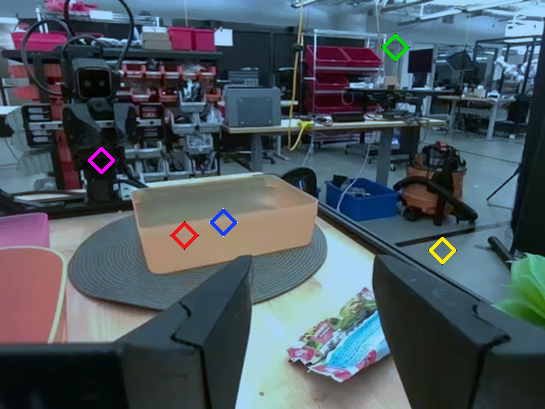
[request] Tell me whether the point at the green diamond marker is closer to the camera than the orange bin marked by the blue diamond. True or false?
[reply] false
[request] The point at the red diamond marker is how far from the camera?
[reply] The point at the red diamond marker sits 18.1 inches from the camera.
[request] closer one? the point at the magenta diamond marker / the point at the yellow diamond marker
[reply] In this photo, of the point at the magenta diamond marker and the point at the yellow diamond marker, the one closer to the camera is the point at the magenta diamond marker.
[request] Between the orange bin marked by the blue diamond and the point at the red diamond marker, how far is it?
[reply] From the point at the red diamond marker to the orange bin marked by the blue diamond it is 2.0 inches.
